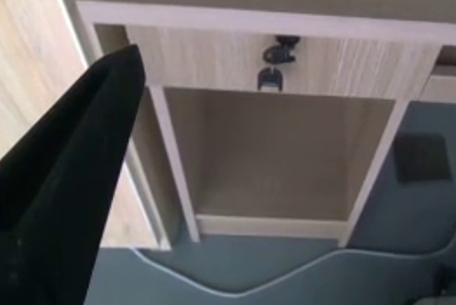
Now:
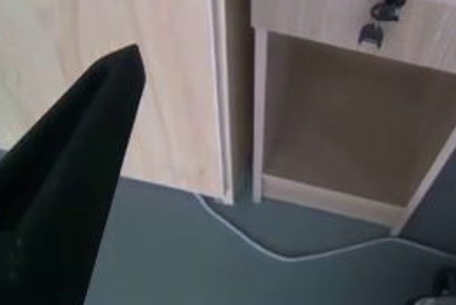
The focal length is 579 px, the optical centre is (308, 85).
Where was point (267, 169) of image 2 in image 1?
[199, 210]
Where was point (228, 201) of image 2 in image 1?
[165, 247]
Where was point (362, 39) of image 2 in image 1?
[261, 83]
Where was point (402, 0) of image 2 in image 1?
[295, 40]
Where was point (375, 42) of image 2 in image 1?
[274, 85]
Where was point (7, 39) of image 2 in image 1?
out of view
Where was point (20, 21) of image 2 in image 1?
out of view
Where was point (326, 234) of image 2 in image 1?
[273, 260]
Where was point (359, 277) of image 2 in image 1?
[314, 298]
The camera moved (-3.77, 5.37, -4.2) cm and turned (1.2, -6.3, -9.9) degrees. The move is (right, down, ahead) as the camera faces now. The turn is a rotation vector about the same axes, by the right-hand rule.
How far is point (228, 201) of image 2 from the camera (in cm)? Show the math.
In image 1: (165, 247)
Lens distortion: small
Without the rotation = (165, 247) rotated by (-1.2, 6.3, 9.9) degrees = (204, 235)
Parallax in y = 235 - 201 = 34 px
Pixels from centre = 235 - 85 = 150 px
Depth = (focal length * move down - pixels from centre * move ahead) / parallax = (579 * 5.37 - 150 * (-4.2)) / 34 = (3109.23 - (-630)) / 34 = 3739.23 / 34 = 110.0 cm
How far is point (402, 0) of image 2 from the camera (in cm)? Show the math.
In image 1: (295, 40)
Lens distortion: small
Without the rotation = (295, 40) rotated by (-1.2, 6.3, 9.9) degrees = (365, 56)
Parallax in y = 56 - 0 = 56 px
Pixels from centre = 56 - 85 = -29 px
Depth = (focal length * move down - pixels from centre * move ahead) / parallax = (579 * 5.37 - (-29) * (-4.2)) / 56 = (3109.23 - 121.8) / 56 = 2987.43 / 56 = 53.3 cm
